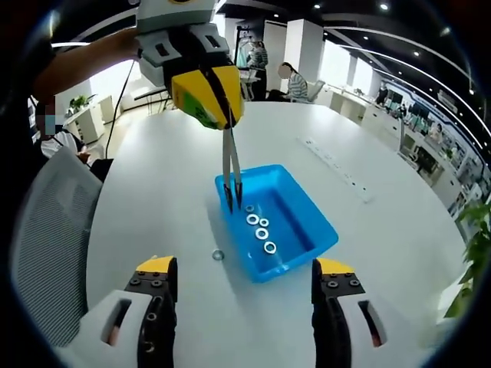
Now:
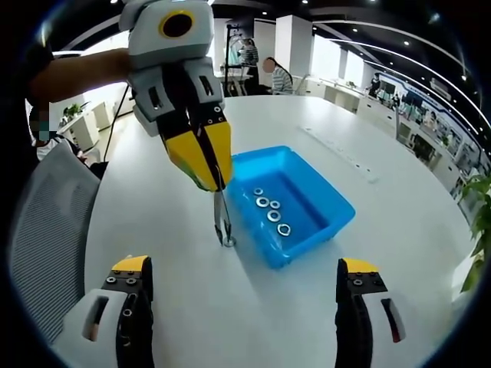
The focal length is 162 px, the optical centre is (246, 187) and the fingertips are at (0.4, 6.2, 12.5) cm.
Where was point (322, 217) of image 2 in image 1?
[308, 239]
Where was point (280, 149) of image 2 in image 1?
[274, 167]
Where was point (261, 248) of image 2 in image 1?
[247, 265]
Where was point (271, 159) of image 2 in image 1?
[265, 177]
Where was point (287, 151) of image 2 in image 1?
[281, 170]
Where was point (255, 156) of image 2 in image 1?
[249, 175]
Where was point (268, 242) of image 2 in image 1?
[253, 260]
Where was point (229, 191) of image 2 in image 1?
[222, 207]
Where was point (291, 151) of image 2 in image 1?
[284, 170]
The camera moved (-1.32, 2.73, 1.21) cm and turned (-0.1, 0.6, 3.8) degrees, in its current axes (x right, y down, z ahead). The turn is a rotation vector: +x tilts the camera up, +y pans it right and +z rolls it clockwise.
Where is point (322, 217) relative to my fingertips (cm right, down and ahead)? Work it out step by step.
In image 1: (308, 239)
Lens distortion: too large to triangulate
Depth by eye ~ 21.5 cm
Right of the camera ~ 11.1 cm
Down from the camera ~ 4.4 cm
From the fingertips = (right, down, depth) - fingertips = (11.1, 4.4, 21.5) - (0.4, 6.2, 12.5) = (10.7, -1.8, 9.0) cm
Between the fingers? no
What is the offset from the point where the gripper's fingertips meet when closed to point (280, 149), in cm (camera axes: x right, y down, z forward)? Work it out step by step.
In image 1: (274, 167)
Lens distortion: too large to triangulate
Depth by eye ~ 26.8 cm
Right of the camera ~ 5.8 cm
Down from the camera ~ -6.5 cm
From the fingertips = (right, down, depth) - fingertips = (5.8, -6.5, 26.8) - (0.4, 6.2, 12.5) = (5.4, -12.7, 14.3) cm
Between the fingers? no
